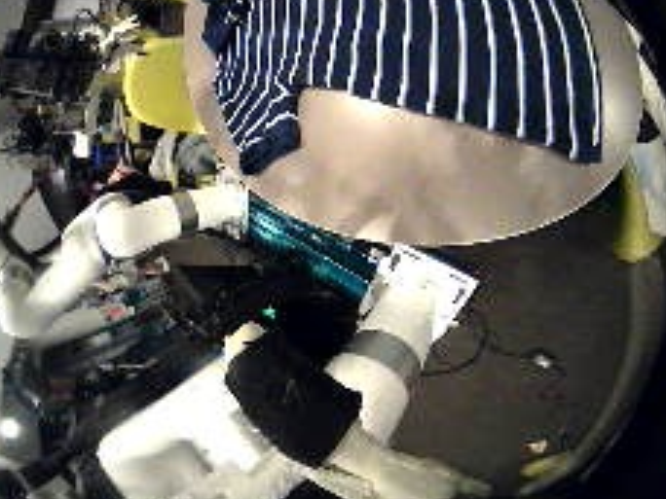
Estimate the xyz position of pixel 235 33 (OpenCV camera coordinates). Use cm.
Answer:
(-14.8, -37.2, 23.7)

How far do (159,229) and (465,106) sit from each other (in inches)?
19.47

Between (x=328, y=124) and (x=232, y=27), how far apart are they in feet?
0.872

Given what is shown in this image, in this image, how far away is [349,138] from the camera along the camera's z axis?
0.247m

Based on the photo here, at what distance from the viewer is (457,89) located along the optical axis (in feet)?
0.529

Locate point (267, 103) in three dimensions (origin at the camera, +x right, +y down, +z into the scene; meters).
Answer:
(-0.088, -0.213, 0.266)

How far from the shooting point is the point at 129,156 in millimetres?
1024

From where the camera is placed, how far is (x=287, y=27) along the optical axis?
0.203m

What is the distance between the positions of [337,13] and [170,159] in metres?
1.616

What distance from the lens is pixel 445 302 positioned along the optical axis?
310 millimetres

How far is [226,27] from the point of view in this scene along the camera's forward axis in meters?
0.222

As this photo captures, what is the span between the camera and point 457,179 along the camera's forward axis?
0.207 m

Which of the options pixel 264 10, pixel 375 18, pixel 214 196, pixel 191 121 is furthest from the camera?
pixel 191 121

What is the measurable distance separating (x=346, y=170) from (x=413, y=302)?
0.631ft

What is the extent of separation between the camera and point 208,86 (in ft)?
1.078

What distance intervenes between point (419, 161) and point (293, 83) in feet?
0.611

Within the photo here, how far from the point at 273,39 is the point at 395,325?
41.9cm

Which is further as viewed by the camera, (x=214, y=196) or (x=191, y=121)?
(x=191, y=121)

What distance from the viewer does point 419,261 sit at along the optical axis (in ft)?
1.032

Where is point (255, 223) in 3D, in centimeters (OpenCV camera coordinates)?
(-18.1, -6.0, 49.5)

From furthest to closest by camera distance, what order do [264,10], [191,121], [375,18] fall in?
[191,121]
[264,10]
[375,18]

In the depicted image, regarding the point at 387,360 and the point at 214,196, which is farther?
the point at 214,196

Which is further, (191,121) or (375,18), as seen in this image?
(191,121)
